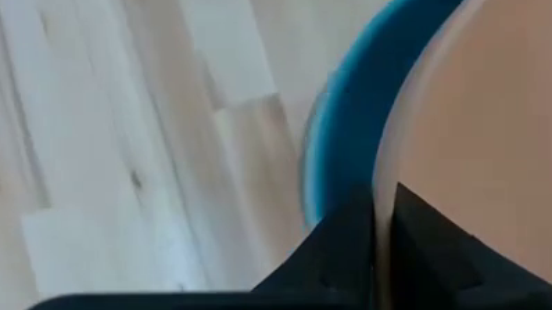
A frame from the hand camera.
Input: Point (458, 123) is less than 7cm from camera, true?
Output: No
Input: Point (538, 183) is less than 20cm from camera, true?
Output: Yes
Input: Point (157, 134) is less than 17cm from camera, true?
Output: No
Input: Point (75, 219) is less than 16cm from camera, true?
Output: No
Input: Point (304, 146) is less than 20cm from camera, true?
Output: No
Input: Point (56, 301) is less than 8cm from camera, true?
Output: Yes
